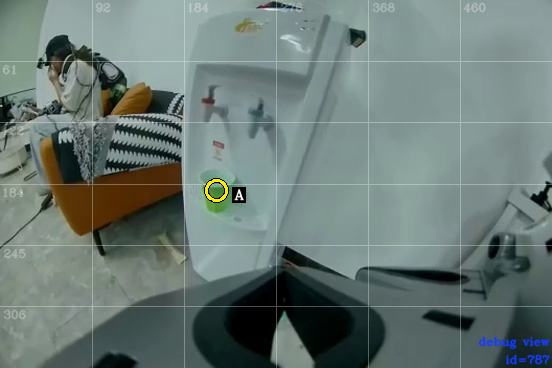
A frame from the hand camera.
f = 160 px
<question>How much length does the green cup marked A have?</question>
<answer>Roughly 0.097 m.</answer>
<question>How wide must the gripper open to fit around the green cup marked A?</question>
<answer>Roughly 0.058 m.</answer>
